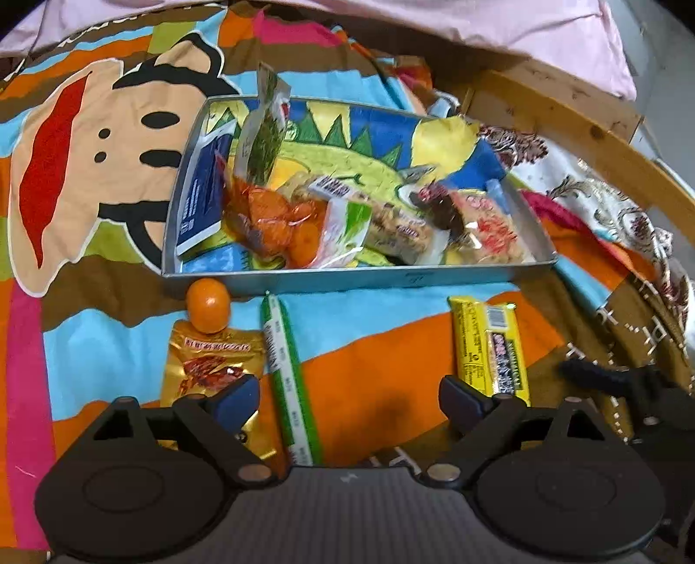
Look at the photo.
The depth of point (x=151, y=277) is 206 mm.
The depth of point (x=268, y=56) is 325 mm.
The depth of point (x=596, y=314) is 247 mm.
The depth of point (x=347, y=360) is 198 mm.
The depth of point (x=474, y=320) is 221 mm.
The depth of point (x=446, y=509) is 48 mm.
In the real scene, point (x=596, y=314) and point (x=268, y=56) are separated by 492 mm, point to point.
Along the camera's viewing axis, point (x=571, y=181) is 340 mm out.
